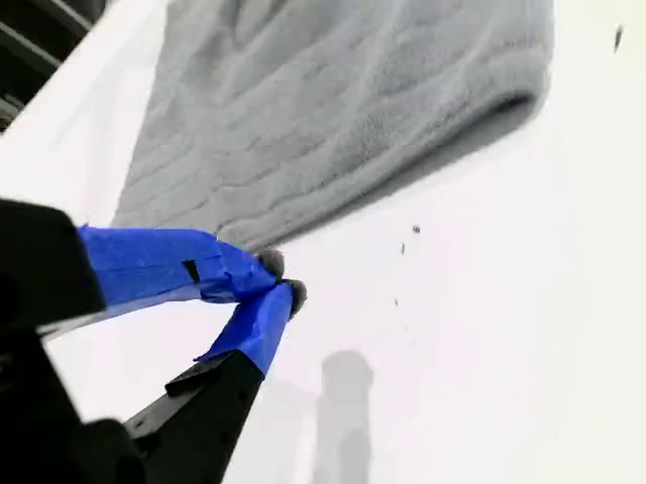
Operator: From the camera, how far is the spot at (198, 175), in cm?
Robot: 27.3 cm
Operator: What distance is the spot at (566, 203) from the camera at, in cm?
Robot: 14.0 cm
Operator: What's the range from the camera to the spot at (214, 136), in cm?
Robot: 27.8 cm
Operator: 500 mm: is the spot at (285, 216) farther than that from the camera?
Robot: no
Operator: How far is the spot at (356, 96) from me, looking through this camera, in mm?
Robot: 214 mm
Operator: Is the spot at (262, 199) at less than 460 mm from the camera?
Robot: yes
